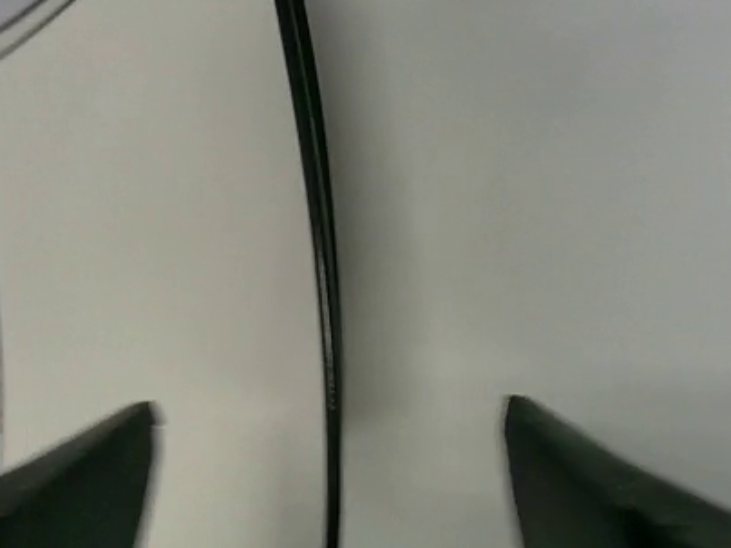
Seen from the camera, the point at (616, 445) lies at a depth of 204 mm.
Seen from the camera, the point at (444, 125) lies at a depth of 235 mm.
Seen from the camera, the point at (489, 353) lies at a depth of 225 mm.
